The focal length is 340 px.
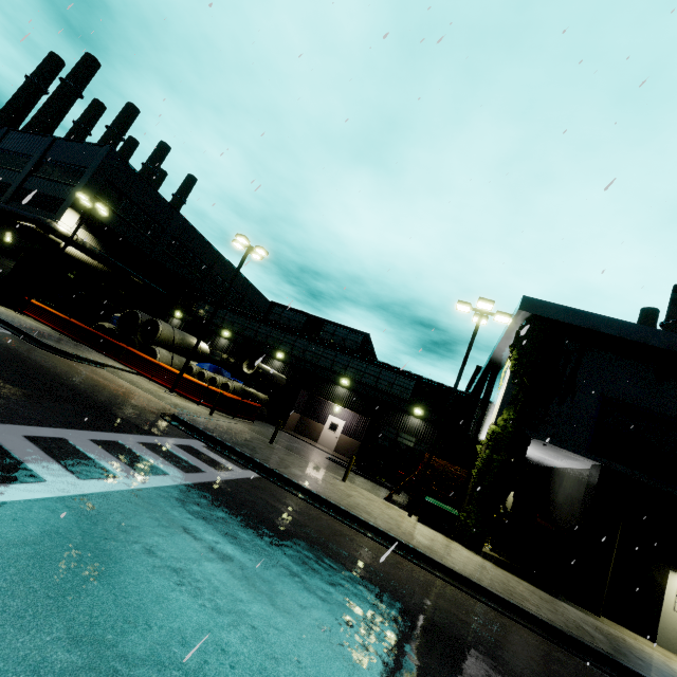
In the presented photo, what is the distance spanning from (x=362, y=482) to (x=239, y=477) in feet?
33.0

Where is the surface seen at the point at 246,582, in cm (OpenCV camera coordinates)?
(-138, 369, 512)

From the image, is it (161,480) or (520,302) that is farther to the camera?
(520,302)

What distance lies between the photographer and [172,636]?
11.8 feet

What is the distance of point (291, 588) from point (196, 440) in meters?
7.89

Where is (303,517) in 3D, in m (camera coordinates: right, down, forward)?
(-0.95, 4.80, 9.06)

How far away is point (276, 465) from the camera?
40.9 ft

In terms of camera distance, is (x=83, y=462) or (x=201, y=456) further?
(x=201, y=456)

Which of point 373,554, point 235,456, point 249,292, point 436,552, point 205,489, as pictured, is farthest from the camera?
point 249,292

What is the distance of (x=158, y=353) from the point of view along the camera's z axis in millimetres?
22922

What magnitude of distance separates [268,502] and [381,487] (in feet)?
41.4

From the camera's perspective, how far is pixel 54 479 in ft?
18.2

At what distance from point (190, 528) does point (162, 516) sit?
0.53 meters

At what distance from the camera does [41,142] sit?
31.5m

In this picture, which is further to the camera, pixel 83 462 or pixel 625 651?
pixel 625 651

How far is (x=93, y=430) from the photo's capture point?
858cm

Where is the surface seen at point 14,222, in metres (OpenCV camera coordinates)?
(-27.16, -9.70, 28.36)

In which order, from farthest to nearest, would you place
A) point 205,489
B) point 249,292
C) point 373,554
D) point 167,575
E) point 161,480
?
point 249,292
point 373,554
point 205,489
point 161,480
point 167,575

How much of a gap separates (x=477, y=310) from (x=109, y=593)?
16.0m

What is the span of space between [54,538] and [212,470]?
5519 mm

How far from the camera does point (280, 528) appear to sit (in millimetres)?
7703

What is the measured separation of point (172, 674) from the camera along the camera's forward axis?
10.4 ft

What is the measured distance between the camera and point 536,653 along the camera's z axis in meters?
7.20
